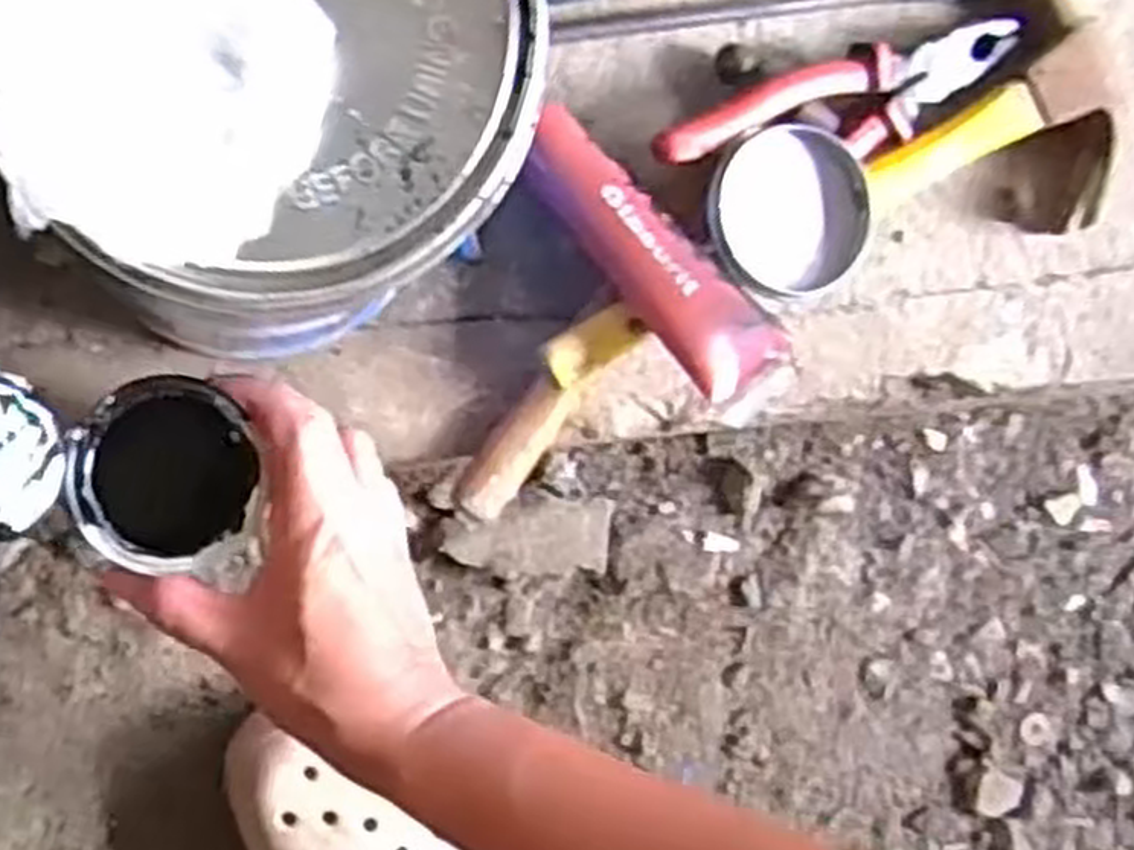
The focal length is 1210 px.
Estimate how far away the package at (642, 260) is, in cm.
53.4
